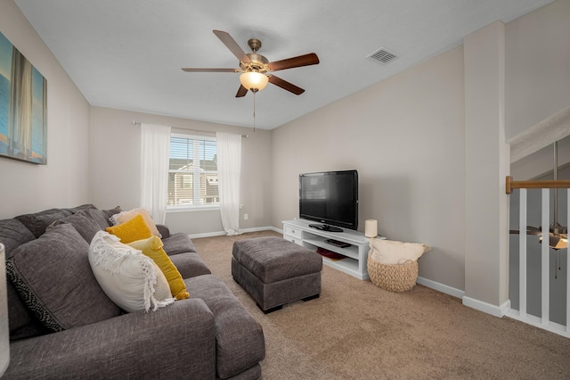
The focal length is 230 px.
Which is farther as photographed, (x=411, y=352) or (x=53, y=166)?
(x=53, y=166)

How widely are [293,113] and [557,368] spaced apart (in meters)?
4.17

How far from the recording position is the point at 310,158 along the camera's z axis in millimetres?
4258

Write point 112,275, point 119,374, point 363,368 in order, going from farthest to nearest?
point 363,368, point 112,275, point 119,374

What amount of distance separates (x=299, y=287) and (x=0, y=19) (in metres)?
2.91

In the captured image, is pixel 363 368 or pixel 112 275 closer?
pixel 112 275

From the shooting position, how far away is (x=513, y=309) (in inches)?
84.2

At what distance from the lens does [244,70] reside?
2.08m

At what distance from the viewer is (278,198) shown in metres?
5.32

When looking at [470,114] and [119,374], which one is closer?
[119,374]

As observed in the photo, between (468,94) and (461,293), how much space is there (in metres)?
1.89

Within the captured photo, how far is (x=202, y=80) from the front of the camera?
296 centimetres

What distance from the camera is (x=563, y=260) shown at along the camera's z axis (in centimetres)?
286

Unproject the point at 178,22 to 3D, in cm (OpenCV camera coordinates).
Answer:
(-89, -140, 192)

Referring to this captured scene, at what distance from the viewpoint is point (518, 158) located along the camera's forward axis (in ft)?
6.92

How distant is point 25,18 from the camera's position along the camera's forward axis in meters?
1.83

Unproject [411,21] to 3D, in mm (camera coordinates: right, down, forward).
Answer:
(1051, -1400, 1909)

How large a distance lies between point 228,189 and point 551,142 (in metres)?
4.65

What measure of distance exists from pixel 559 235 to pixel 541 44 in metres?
1.85

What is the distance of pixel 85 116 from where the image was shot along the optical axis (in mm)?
3594

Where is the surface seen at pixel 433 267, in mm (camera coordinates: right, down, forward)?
(1595, 828, 2461)

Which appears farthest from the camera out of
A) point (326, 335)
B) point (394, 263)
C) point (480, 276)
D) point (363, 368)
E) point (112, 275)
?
point (394, 263)

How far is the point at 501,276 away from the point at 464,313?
17.6 inches
